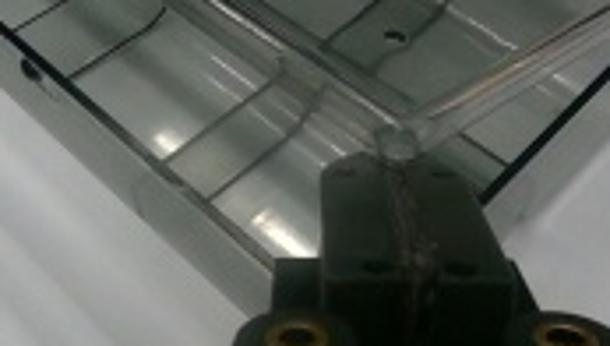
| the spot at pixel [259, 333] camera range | 0.073 metres. |
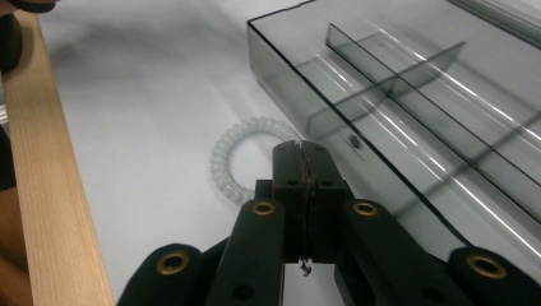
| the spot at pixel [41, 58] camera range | 0.207 metres. |
